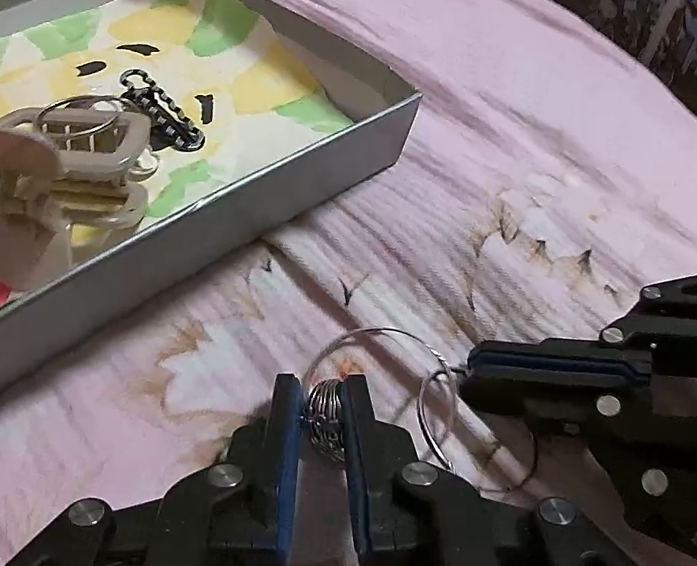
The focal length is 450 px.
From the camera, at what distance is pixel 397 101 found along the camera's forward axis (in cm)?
17.4

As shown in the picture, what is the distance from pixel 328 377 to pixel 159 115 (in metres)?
0.12

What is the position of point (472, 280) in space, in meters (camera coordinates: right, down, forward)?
(0.043, -0.001, 0.151)

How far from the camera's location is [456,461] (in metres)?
0.12

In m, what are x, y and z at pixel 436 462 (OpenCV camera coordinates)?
(0.025, 0.050, 0.117)

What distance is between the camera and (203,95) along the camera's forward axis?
184 millimetres

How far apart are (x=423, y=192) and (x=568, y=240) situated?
0.221ft

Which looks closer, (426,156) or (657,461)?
(657,461)

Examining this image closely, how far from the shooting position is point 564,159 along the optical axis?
0.22m

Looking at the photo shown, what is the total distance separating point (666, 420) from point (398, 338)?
0.08 m

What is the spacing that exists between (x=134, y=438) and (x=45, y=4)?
280 millimetres

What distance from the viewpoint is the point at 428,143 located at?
19.5 centimetres

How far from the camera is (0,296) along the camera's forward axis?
10.3 centimetres

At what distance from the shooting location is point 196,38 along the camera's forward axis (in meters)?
0.21

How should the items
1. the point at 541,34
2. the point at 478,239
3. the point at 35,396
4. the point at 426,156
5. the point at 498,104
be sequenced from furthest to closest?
the point at 541,34 → the point at 498,104 → the point at 426,156 → the point at 478,239 → the point at 35,396

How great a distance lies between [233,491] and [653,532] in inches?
3.82

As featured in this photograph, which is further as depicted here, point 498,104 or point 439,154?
point 498,104

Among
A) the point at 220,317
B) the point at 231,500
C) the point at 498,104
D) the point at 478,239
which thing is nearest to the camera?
the point at 231,500

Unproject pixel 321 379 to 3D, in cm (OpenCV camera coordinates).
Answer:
(-0.7, 2.7, 12.4)

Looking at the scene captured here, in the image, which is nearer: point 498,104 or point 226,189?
point 226,189

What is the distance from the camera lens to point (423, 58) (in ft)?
0.82

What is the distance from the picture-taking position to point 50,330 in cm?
9.0

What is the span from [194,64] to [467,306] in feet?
0.57
